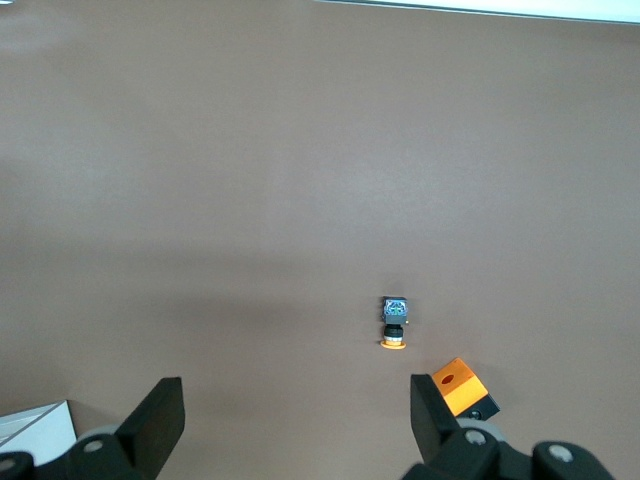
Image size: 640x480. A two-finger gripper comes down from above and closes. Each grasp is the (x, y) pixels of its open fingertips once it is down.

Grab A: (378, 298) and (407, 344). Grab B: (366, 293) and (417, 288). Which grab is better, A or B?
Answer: A

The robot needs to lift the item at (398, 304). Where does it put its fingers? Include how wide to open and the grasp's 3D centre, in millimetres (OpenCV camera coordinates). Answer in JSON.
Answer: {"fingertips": [[377, 320], [410, 321]], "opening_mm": 53, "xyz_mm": [112, 125, 608]}

